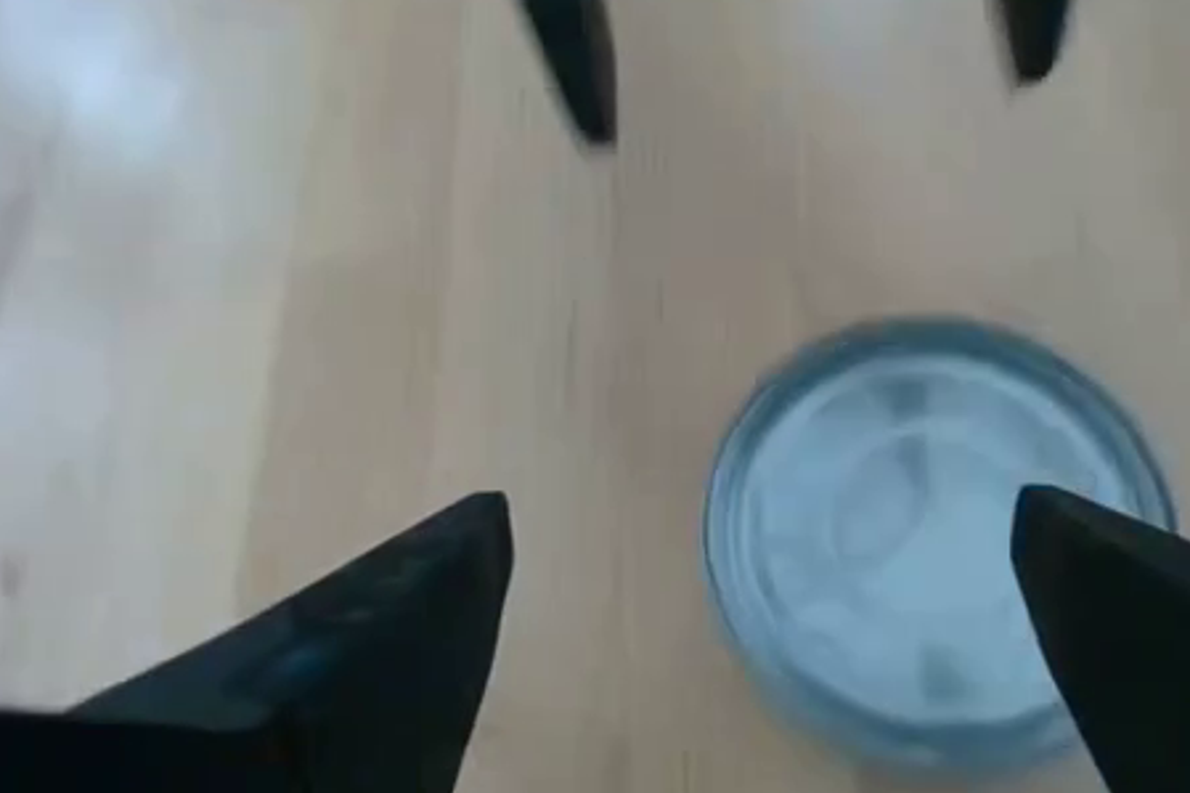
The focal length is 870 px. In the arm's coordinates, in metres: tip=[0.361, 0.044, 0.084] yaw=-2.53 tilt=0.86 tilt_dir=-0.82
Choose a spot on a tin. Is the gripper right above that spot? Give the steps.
Tin: at (936, 542)
Spot straight below the gripper: (777, 665)
Gap right in the image ≈ 0.035 m
Gap up in the image ≈ 0.024 m
Image right, in the arm's axes = (cos(yaw), sin(yaw)) = (cos(-2.53), sin(-2.53)) = (-0.819, -0.574)
Image up, in the arm's axes = (-sin(yaw), cos(yaw)) = (0.574, -0.819)
Move = gap right × image right + gap up × image up = 0.035 × (-0.819, -0.574) + 0.024 × (0.574, -0.819) = (-0.015, -0.040) m
New position = tip + move = (0.361, 0.044) + (-0.015, -0.040) = (0.346, 0.004) m
Distance to move = √((-0.015)² + (-0.040)²) = 0.043 m
Lined up (within 0.02 m)? 0.043 ≥ 0.02, so no
